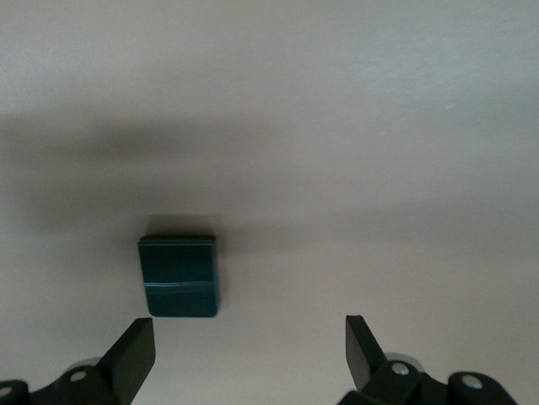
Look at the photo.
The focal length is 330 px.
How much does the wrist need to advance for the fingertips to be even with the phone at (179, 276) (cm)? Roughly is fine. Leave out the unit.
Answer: 14
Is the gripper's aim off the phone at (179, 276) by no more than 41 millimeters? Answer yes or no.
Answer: no
